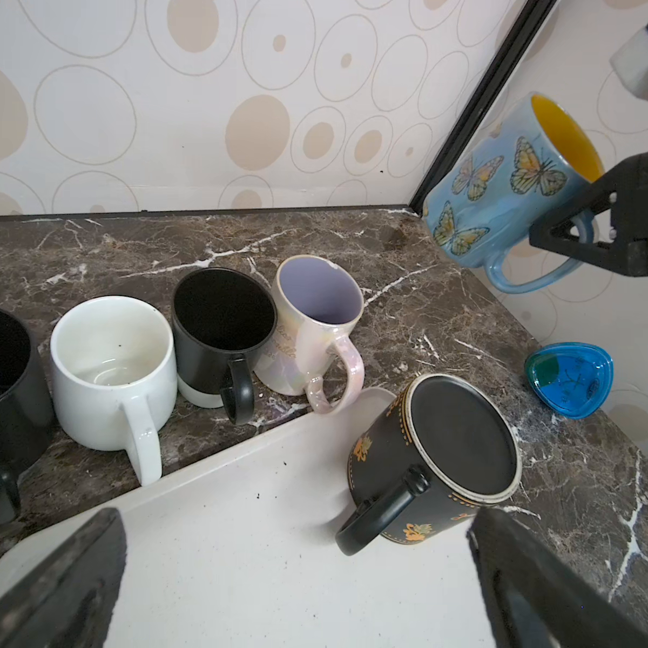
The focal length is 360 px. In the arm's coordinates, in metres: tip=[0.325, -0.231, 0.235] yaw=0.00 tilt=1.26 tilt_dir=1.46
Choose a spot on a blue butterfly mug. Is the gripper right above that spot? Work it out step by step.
Blue butterfly mug: pixel (511, 185)
Going straight down, the gripper lands at: (196, 640)
Error right in the image: about 0.160 m
Error up in the image: about 0.228 m
Image right, in the arm's axes = (cos(yaw), sin(yaw)) = (cos(0.00), sin(0.00)) = (1.000, 0.000)
Image up, in the arm's axes = (-sin(yaw), cos(yaw)) = (0.000, 1.000)
Move = error right * image right + error up * image up = 0.160 * (1.000, 0.000) + 0.228 * (0.000, 1.000) = (0.160, 0.228) m
Target = tip + move = (0.325, -0.231) + (0.160, 0.228) = (0.485, -0.003) m
Length of the move = sqrt(0.160^2 + 0.228^2) = 0.279 m
Lined up (within 0.02 m)? 0.279 >= 0.02, so no
